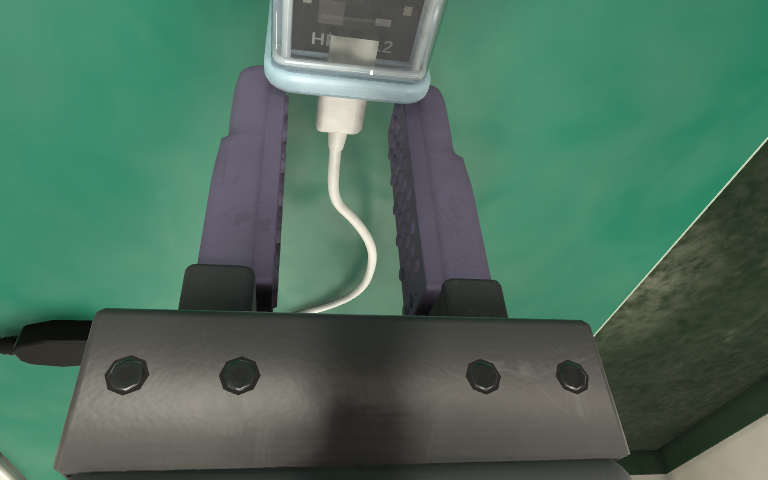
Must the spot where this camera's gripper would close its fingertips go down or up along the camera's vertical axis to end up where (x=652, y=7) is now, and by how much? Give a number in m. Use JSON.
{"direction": "up", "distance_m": 0.029}

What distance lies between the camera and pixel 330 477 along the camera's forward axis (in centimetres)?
6.0

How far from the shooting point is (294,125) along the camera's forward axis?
0.159 meters

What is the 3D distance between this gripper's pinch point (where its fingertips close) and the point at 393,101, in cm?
2.2

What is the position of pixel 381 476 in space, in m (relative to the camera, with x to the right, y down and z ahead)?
(0.000, 0.027, 0.061)

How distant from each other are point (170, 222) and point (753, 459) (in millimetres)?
2776

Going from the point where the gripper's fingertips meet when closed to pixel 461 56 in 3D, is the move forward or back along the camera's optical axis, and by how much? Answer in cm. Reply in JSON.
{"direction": "forward", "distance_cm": 2.0}

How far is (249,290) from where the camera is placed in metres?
0.081

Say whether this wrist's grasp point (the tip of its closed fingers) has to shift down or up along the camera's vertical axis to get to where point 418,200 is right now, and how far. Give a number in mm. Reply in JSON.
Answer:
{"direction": "down", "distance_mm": 25}

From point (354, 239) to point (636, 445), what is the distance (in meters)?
3.008

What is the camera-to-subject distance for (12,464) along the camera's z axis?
334mm

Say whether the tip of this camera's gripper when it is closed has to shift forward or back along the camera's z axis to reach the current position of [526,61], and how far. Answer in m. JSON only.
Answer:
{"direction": "forward", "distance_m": 0.023}

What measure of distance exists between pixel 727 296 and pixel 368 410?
1.964m

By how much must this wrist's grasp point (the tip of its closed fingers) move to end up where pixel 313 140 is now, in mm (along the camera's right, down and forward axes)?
(-11, 2, 37)

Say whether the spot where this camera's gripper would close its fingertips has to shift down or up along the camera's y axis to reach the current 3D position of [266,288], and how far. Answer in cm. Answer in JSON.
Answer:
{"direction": "down", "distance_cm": 4.1}

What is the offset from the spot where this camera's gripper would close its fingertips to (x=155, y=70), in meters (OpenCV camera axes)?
(-0.051, -0.013, 0.016)

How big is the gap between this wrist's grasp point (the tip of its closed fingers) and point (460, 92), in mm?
45

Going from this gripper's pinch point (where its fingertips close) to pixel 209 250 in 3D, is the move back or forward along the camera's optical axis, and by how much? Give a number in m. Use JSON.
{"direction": "back", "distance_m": 0.040}

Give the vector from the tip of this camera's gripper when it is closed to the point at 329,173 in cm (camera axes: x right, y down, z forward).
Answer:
(-0.4, 1.5, 1.5)

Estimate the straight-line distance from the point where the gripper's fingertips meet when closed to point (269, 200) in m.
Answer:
0.042
